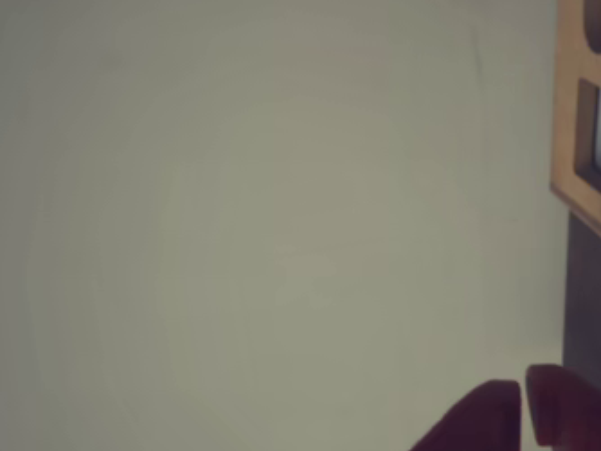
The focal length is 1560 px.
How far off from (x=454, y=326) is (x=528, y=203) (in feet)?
0.228

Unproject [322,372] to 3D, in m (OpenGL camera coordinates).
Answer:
(0.010, -0.067, -0.700)

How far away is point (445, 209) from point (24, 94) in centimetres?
18.1

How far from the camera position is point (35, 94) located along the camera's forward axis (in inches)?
24.02

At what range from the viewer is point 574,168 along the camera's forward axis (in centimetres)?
59.6

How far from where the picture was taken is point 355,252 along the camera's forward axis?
66.7 cm

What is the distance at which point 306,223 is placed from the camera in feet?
2.154

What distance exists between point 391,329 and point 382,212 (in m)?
0.063

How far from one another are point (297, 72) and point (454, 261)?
11.8cm

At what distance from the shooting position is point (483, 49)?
62.2 centimetres

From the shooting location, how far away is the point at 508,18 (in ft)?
2.018

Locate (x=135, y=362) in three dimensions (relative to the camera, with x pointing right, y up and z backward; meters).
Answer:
(-0.071, -0.060, -0.684)

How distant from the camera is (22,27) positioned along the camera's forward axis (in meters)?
0.595

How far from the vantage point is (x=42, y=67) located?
0.605 metres

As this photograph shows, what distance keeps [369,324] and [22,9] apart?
208 millimetres

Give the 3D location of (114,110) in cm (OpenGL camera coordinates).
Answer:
(-7.3, 4.6, -61.8)

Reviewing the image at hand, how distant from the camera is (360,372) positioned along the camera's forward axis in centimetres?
70.3

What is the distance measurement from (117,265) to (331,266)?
0.297 ft
